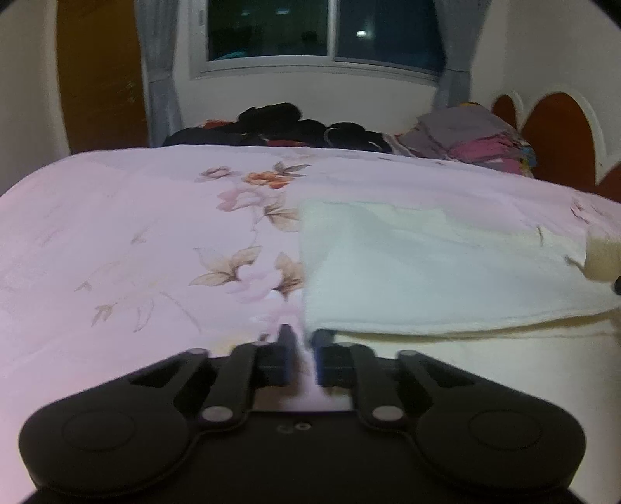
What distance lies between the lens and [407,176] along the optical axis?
355mm

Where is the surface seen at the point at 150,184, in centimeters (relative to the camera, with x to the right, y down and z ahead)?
(-18.7, -9.6, 31.0)

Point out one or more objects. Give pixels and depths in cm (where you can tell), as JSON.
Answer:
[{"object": "wooden door", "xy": [101, 78], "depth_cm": 135.9}, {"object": "cream white small garment", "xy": [427, 271], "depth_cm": 19.6}, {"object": "red headboard", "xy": [559, 131]}, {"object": "pink floral bedspread", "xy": [116, 232], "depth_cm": 23.9}, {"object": "window", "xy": [321, 35]}]

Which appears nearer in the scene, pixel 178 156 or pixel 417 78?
pixel 178 156

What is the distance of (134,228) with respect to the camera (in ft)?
0.81

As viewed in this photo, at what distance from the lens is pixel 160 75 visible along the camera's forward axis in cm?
133.6

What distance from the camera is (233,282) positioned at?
0.20 meters

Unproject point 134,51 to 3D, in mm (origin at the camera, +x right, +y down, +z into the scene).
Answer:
(-1126, -1415, 1290)

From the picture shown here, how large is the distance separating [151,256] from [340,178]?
227 millimetres

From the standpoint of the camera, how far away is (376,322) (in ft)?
0.52

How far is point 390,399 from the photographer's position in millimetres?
67

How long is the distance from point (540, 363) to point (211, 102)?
1961 millimetres

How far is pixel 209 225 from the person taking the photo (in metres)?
0.25

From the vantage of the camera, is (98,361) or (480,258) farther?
(480,258)

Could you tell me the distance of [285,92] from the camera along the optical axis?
1577mm

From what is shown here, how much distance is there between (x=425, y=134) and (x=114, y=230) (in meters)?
1.63

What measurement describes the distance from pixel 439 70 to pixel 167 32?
1757 millimetres

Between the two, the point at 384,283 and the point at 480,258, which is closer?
the point at 384,283
